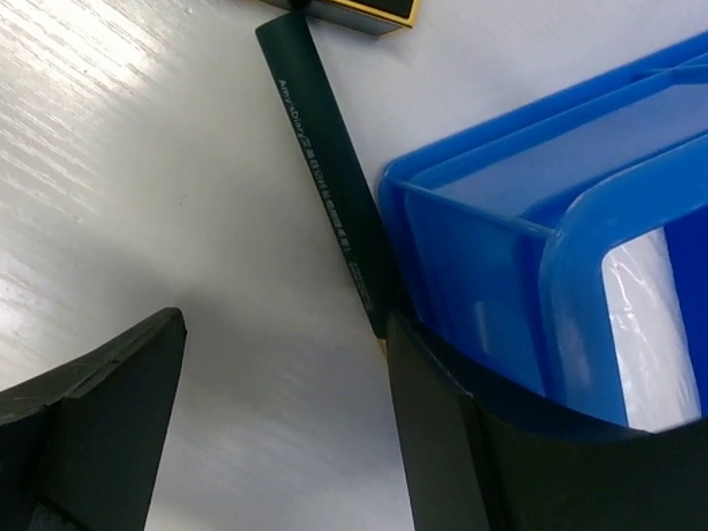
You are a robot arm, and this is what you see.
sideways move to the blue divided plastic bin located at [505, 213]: 44 mm to the right.
